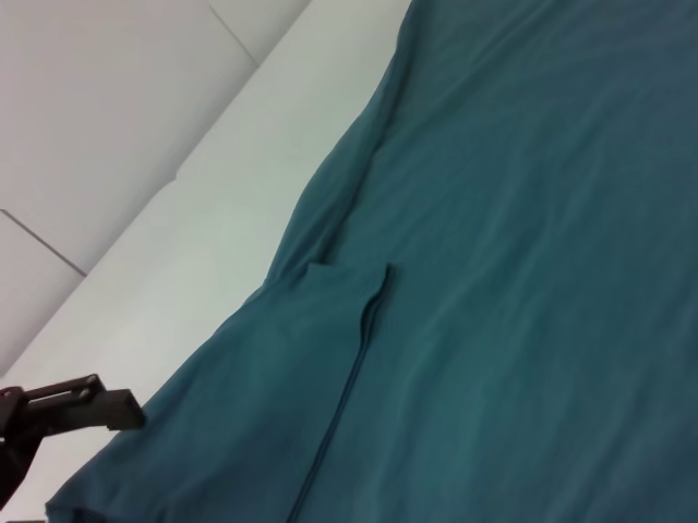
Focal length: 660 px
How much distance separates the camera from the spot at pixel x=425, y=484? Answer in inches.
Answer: 11.5 in.
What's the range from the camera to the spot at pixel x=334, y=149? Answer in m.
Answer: 0.539 m.
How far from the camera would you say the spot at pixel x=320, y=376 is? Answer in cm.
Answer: 37.8 cm.
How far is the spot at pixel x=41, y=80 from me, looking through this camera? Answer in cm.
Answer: 77.0 cm.
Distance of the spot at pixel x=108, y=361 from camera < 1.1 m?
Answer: Yes.
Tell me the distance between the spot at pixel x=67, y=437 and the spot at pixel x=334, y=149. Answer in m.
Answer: 0.319 m.
